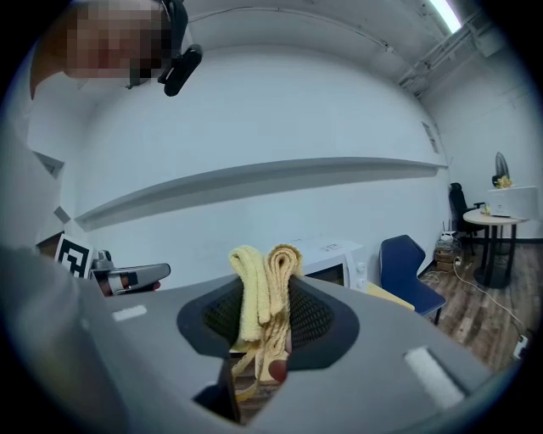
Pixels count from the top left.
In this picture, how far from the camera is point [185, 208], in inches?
31.4in
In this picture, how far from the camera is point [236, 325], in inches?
3.1in
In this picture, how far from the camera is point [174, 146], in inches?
25.1in
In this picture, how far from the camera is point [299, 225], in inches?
33.9in
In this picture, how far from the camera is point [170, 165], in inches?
25.0in
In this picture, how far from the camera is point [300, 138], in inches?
28.6in
